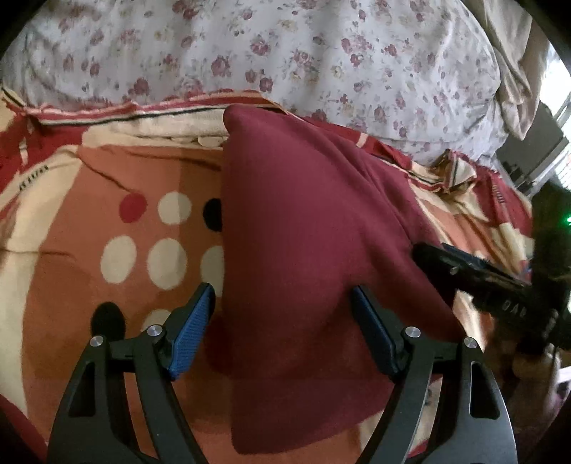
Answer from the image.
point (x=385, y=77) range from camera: 277 millimetres
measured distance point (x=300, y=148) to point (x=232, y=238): 81 millimetres
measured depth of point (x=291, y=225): 117 millimetres
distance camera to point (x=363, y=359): 98 millimetres
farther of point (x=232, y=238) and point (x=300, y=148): point (x=300, y=148)
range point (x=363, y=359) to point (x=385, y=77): 402 millimetres
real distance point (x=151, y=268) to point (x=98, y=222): 68 millimetres
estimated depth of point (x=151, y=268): 127 millimetres
